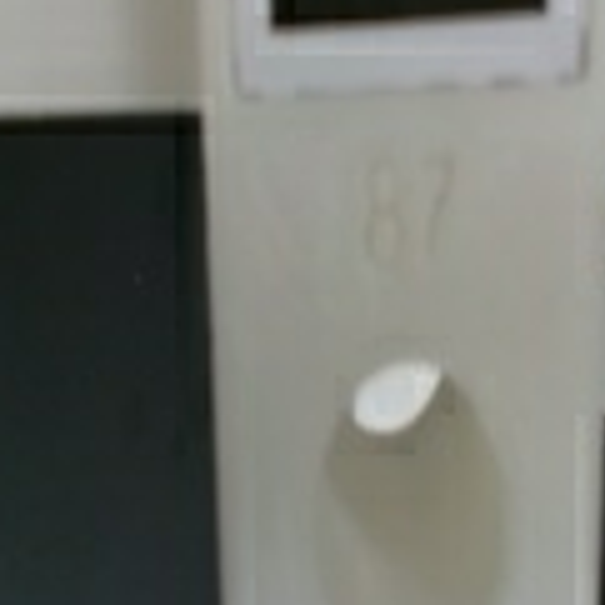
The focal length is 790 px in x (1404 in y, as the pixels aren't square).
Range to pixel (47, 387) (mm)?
207 mm.
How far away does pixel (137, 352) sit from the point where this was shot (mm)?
207 mm.
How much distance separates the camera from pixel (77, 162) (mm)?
201 mm.
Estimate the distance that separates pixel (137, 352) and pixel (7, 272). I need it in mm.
34 mm.
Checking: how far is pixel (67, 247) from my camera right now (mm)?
203 mm.
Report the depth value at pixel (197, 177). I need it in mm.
203 mm.
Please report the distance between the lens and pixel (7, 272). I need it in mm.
203 mm.
